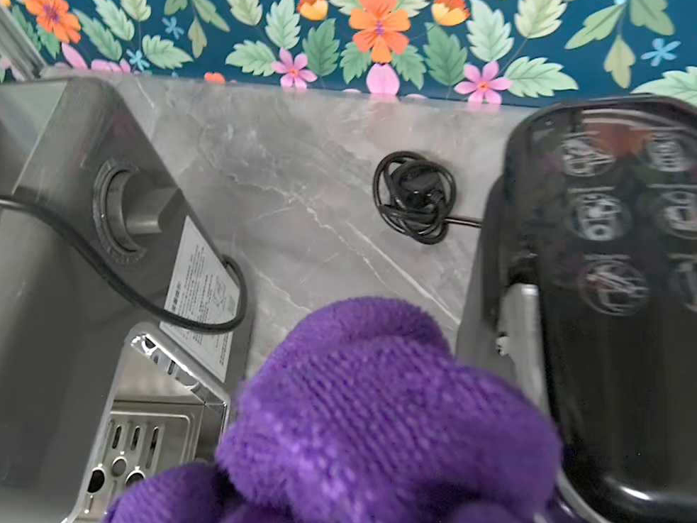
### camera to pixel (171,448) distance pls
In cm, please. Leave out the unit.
38.2

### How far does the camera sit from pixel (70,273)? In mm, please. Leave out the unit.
211

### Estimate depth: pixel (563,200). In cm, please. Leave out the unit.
21.3

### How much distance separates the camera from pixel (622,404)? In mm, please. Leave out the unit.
169

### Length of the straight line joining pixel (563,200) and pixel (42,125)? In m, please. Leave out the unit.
0.249

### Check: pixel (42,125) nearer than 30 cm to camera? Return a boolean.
True

